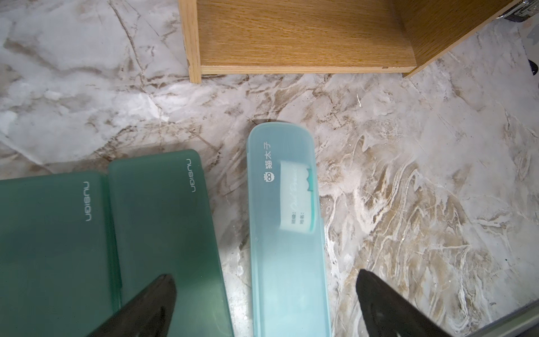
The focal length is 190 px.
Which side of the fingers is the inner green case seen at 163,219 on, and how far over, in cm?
8.1 cm to the left
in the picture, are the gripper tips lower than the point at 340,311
No
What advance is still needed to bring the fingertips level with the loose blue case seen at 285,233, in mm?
76 mm
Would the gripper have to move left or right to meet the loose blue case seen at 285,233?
Right
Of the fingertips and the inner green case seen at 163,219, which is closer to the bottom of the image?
The fingertips
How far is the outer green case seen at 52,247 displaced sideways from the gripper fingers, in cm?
14.3 cm to the left
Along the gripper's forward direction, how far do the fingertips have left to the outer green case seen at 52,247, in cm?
3.0 cm
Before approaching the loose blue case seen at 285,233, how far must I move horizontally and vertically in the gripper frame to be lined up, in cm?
1.8 cm to the right, 4.1 cm down
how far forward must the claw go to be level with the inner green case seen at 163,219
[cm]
5.6 cm
